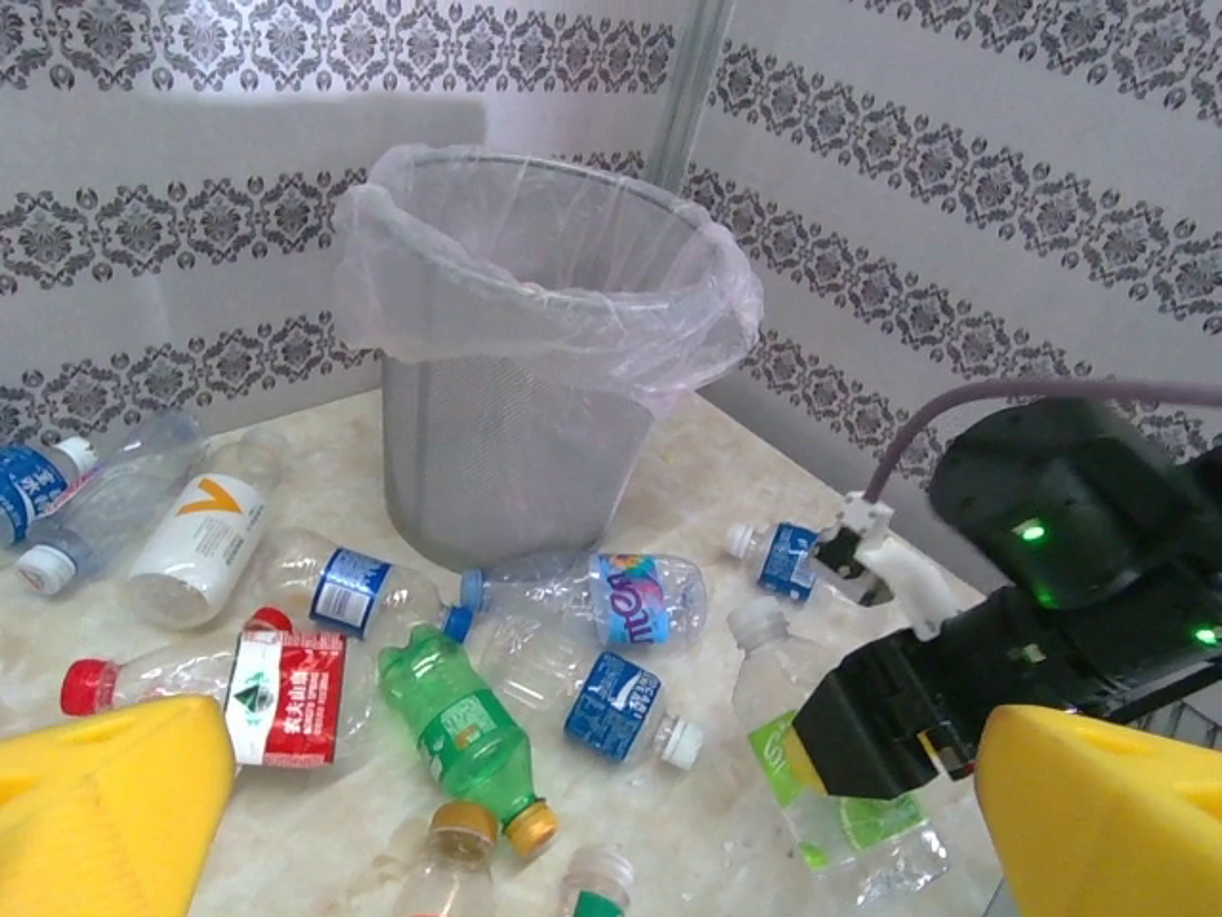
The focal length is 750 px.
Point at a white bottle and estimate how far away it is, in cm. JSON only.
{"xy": [184, 574], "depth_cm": 50.4}
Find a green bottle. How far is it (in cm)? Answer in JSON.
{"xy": [472, 744], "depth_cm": 45.9}
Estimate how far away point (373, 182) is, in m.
0.517
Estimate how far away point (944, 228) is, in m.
0.722
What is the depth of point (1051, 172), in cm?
64.4
